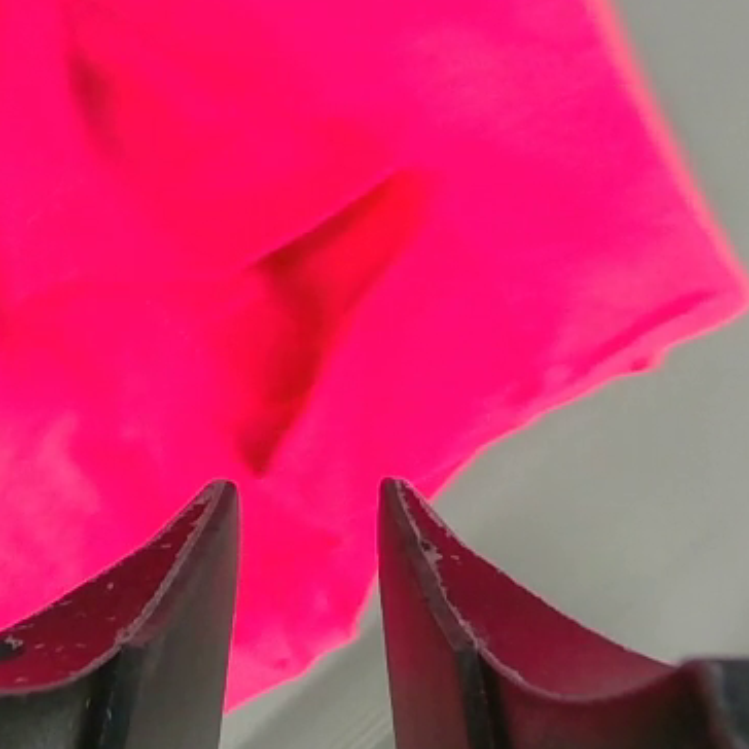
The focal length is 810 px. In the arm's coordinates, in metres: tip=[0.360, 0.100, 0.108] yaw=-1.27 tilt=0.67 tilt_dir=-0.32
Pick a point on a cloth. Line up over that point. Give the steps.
Cloth: at (91, 200)
Where the gripper would land: (176, 362)
Error right in the image ~ -0.020 m
Error up in the image ~ 0.046 m
Image right, in the arm's axes = (cos(yaw), sin(yaw)) = (cos(-1.27), sin(-1.27)) = (0.296, -0.955)
Image up, in the arm's axes = (-sin(yaw), cos(yaw)) = (0.955, 0.296)
Move = error right * image right + error up * image up = -0.020 * (0.296, -0.955) + 0.046 * (0.955, 0.296) = (0.038, 0.033) m
Target = tip + move = (0.360, 0.100) + (0.038, 0.033) = (0.398, 0.133) m
Length of the move = sqrt(0.038**2 + 0.033**2) = 0.050 m
Lined up before moving (within 0.02 m)? 0.050 >= 0.02, so no
